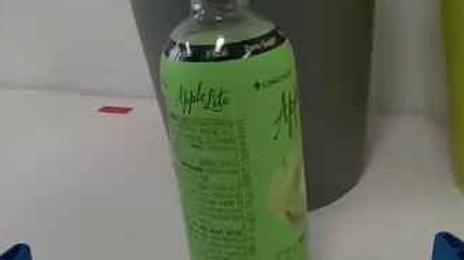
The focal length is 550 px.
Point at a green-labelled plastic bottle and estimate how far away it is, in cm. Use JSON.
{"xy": [232, 90], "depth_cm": 22.4}
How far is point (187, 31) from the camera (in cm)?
23.4
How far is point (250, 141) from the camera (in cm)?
23.3
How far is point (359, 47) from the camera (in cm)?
38.5
